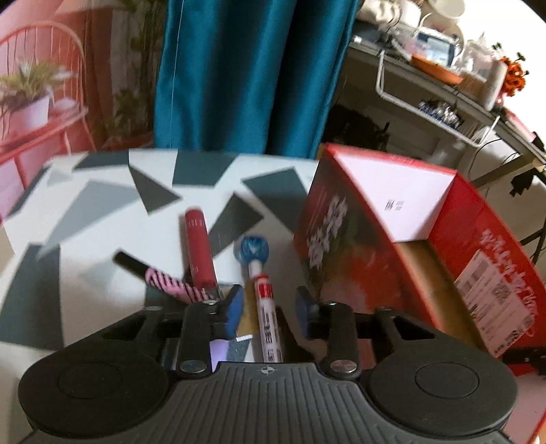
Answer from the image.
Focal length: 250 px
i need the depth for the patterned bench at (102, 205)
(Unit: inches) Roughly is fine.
12 in
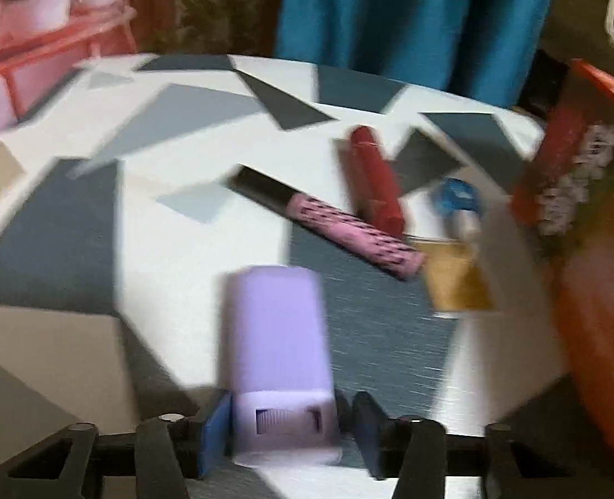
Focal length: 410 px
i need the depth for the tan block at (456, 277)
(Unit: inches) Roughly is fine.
9 in
